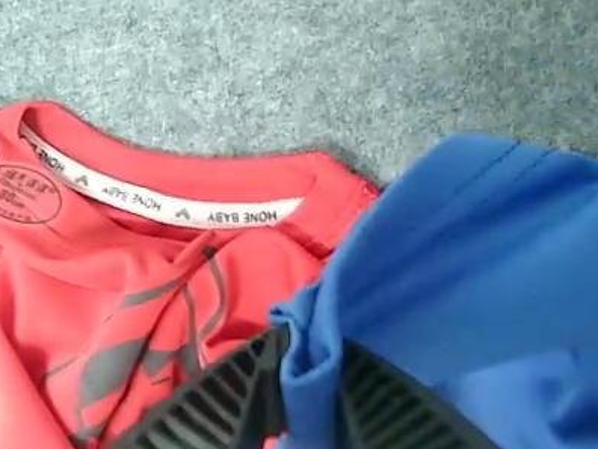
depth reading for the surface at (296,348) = 0.124m
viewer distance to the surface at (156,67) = 0.264m
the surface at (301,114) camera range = 0.254m
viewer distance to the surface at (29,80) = 0.273m
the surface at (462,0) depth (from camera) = 0.241m
